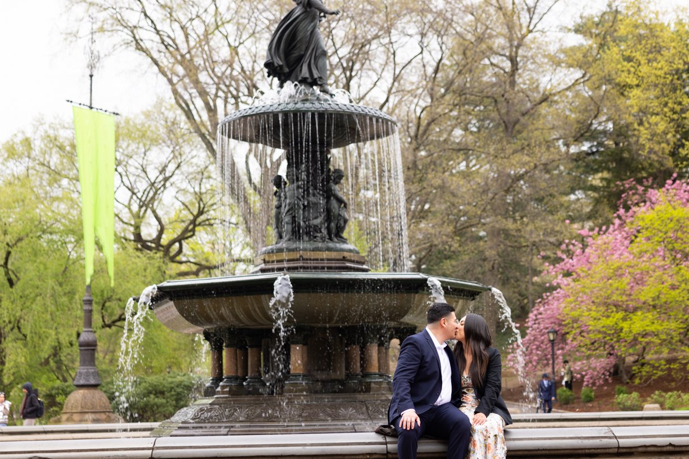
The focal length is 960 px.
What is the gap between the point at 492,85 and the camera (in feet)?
113

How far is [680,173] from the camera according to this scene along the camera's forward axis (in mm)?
37493

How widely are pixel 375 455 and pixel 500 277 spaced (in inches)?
1395

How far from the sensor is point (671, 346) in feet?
92.6

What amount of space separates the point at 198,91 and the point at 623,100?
15716 mm

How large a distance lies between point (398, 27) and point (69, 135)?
41.4 ft

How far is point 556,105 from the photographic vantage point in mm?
39100

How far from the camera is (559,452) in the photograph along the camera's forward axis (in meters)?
6.40

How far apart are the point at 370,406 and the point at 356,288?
1.44 m

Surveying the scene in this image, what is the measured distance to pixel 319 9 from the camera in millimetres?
12662

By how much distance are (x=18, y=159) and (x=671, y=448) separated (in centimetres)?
3198

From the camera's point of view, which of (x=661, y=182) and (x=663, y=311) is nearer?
(x=663, y=311)

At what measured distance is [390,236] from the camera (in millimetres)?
28444

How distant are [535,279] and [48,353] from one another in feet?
65.4

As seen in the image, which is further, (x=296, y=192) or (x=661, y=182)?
(x=661, y=182)

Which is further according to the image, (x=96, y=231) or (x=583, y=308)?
(x=583, y=308)

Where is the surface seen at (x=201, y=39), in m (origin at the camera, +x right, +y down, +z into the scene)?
(-4.73, -6.30, 32.10)

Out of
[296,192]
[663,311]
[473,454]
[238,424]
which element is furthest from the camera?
[663,311]

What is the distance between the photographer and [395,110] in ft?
107

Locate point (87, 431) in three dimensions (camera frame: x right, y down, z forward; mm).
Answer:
(-3280, 2588, 12443)

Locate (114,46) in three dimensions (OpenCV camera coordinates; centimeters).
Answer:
(-779, -620, 3284)

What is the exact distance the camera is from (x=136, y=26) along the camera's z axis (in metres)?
32.8

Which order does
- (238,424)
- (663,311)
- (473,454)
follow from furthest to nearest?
(663,311) > (238,424) > (473,454)
